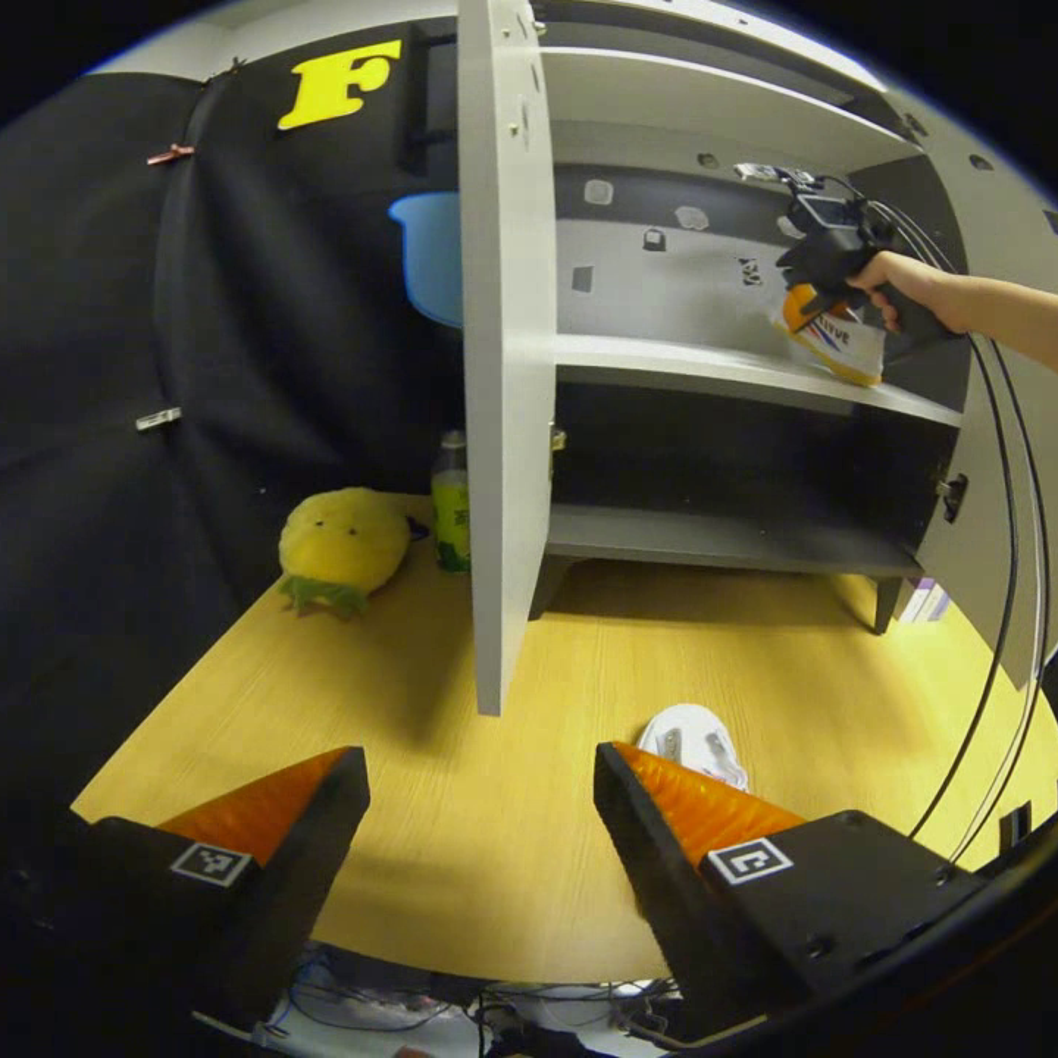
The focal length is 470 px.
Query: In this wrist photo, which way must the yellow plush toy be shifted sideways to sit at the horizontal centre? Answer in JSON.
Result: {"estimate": "right"}
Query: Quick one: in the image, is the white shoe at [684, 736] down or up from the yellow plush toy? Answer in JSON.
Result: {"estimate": "down"}
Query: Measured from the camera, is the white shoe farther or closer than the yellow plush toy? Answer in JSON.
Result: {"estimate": "closer"}
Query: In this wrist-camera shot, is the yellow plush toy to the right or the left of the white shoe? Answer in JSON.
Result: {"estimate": "left"}
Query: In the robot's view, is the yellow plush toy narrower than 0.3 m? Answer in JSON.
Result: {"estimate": true}
